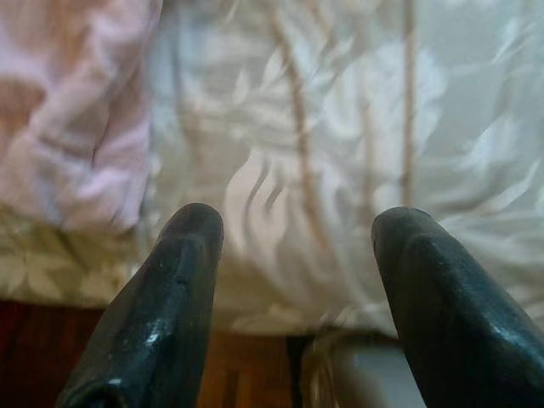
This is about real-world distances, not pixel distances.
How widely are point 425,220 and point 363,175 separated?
0.174 m

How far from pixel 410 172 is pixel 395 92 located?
0.066 meters

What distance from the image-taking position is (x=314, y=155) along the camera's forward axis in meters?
0.259

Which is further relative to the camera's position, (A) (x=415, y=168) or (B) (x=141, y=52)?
(A) (x=415, y=168)

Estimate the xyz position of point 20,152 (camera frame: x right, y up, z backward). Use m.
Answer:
(-0.164, 0.035, -0.227)

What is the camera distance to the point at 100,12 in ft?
0.699

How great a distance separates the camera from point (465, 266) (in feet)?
0.218

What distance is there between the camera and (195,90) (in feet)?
0.880

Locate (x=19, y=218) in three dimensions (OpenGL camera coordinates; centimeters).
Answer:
(-19.0, -1.0, -26.2)

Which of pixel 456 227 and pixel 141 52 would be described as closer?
pixel 141 52

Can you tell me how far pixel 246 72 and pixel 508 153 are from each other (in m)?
0.213

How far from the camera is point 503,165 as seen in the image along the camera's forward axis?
0.257 meters

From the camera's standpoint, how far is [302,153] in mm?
259

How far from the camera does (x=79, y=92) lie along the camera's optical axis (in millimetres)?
213

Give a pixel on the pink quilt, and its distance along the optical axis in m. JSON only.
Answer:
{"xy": [59, 102], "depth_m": 0.212}

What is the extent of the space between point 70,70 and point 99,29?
31 mm

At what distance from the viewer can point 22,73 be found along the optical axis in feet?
0.736
